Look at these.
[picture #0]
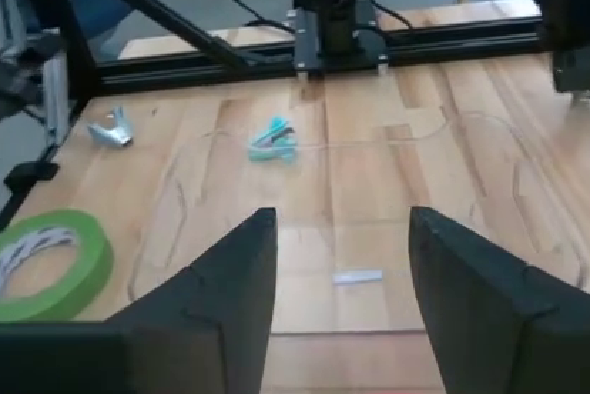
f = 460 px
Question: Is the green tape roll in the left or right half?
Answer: Left

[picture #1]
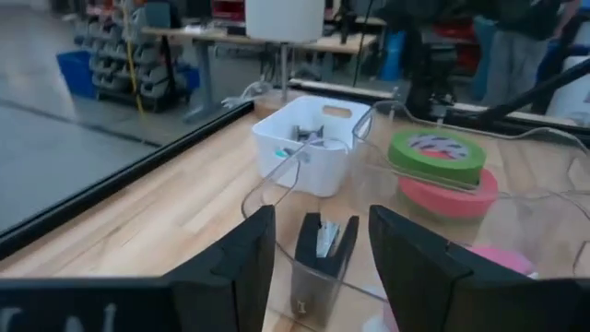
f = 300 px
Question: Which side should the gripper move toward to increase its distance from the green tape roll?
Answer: Left

